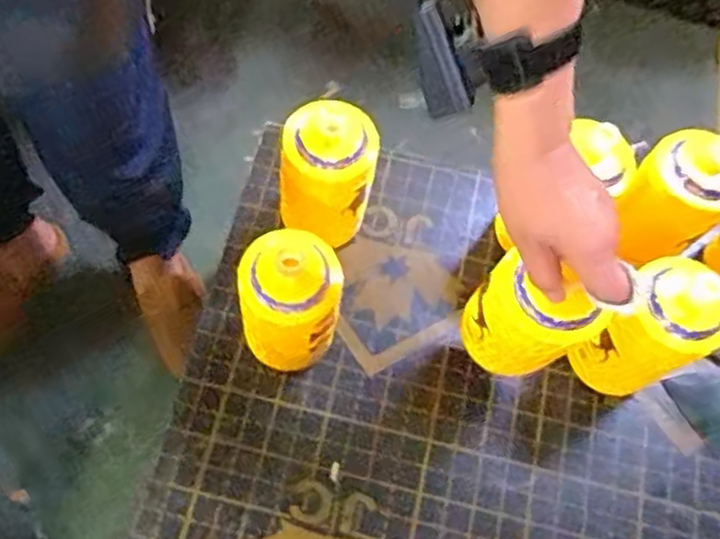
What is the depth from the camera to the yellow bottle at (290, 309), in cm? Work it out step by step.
Opposite edges: (289, 228), (289, 372)
True size across the view ≈ 13.2 cm
Apparent size = 372 - 228 = 144 px
Focal length ≈ 700 px
Distance = focal length * true size / apparent size = 700 * 13.2 / 144 = 64.2 cm
